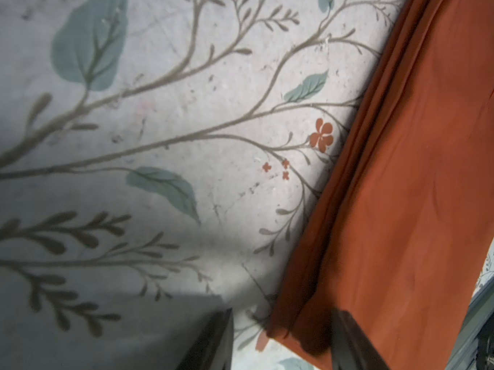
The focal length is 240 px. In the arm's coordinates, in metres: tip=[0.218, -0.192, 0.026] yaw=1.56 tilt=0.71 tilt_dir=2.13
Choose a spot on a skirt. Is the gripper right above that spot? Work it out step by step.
Skirt: at (292, 330)
Where the gripper would land: (258, 305)
Gap right in the picture ~ 0.012 m
Gap up in the picture ~ -0.012 m
Picture right, in the arm's axes = (cos(yaw), sin(yaw)) = (cos(1.56), sin(1.56)) = (0.011, 1.000)
Picture up, in the arm's axes = (-sin(yaw), cos(yaw)) = (-1.000, 0.011)
Move = gap right * picture right + gap up * picture up = 0.012 * (0.011, 1.000) + (-0.012) * (-1.000, 0.011) = (0.012, 0.012) m
Goal = tip + move = (0.218, -0.192) + (0.012, 0.012) = (0.230, -0.180) m
Distance to move = sqrt(0.012**2 + 0.012**2) = 0.017 m
Lined up (within 0.02 m)? 0.017 < 0.02, so yes
